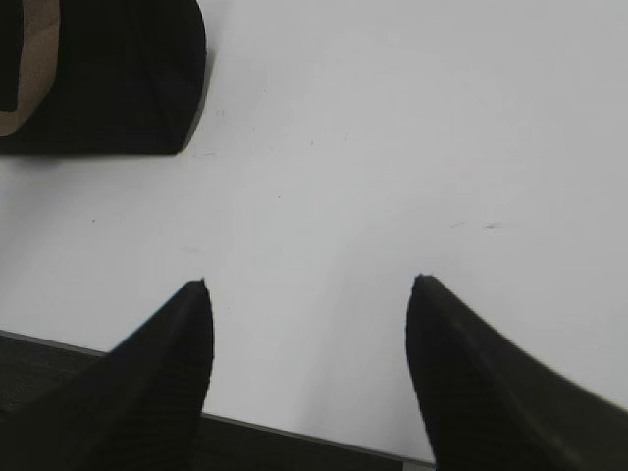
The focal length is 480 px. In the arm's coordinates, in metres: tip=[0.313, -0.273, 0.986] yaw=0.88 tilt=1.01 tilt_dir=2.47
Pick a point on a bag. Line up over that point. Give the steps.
Bag: at (118, 78)
Where the gripper would land: (315, 454)
Gap right in the image ≈ -0.148 m
Gap up in the image ≈ 0.251 m
Image right, in the arm's axes = (cos(yaw), sin(yaw)) = (cos(0.88), sin(0.88)) = (0.637, 0.771)
Image up, in the arm's axes = (-sin(yaw), cos(yaw)) = (-0.771, 0.637)
Move = gap right × image right + gap up × image up = -0.148 × (0.637, 0.771) + 0.251 × (-0.771, 0.637) = (-0.288, 0.046) m
Target = tip + move = (0.313, -0.273) + (-0.288, 0.046) = (0.025, -0.227) m
Length of the move = √((-0.288)² + 0.046²) = 0.292 m
Lined up before the move (within 0.02 m)? 0.292 ≥ 0.02, so no
